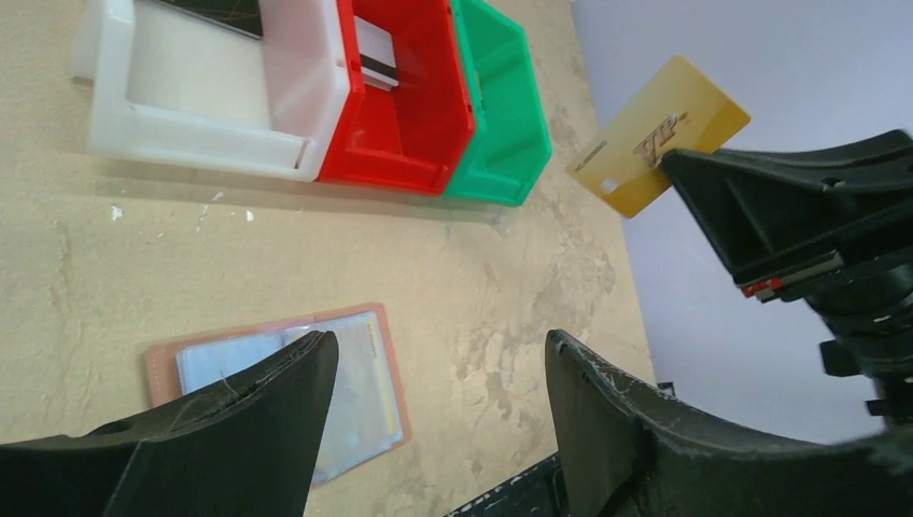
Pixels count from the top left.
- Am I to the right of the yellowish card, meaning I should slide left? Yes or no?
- no
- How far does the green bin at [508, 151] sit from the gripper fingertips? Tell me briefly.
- Close to 36.6 cm.
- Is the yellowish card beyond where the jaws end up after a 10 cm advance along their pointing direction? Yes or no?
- yes
